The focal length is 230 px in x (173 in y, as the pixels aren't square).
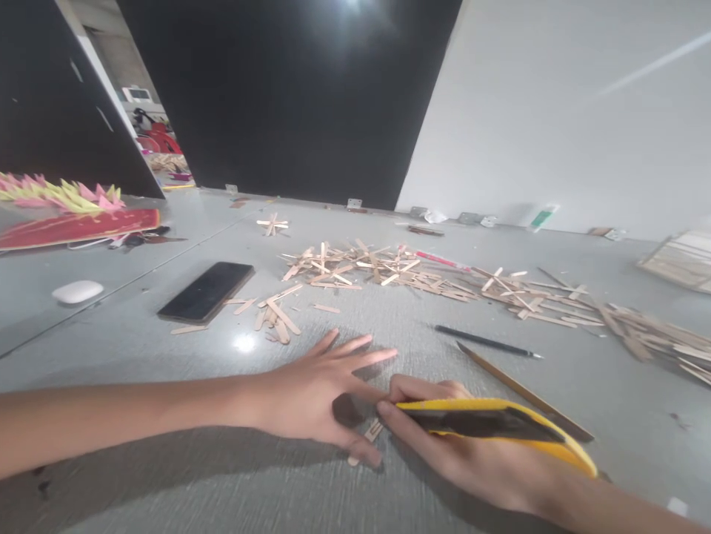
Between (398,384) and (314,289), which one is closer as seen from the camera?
(398,384)

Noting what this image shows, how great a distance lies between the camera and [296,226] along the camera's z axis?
2.057 ft

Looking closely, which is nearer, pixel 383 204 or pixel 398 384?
pixel 398 384

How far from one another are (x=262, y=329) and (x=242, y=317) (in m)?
0.042

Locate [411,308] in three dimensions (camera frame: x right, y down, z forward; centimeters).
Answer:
(8.9, 9.0, 39.3)

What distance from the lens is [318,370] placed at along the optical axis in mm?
234

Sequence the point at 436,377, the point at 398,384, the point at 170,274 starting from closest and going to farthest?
the point at 398,384, the point at 436,377, the point at 170,274

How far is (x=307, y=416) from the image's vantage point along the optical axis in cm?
19.9

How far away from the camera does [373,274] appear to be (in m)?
0.455

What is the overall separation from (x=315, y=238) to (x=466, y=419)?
0.505 m

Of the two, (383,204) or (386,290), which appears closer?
(386,290)

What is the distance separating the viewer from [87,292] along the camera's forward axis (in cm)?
32.5

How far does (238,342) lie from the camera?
295 mm

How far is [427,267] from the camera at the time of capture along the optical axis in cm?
51.0

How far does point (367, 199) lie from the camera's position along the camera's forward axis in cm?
79.5

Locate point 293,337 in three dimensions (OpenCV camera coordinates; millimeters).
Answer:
(-86, 129, 314)

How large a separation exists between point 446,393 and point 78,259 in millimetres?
661

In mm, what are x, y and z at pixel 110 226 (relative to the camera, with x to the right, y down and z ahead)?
(-669, -150, 561)

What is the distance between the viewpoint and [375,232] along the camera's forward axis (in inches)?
25.23

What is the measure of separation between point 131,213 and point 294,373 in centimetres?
78.8

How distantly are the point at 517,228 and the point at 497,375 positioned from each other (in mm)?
652

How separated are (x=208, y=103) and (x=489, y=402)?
113.8 centimetres

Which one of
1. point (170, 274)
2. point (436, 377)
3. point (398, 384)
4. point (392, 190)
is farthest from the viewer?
point (392, 190)
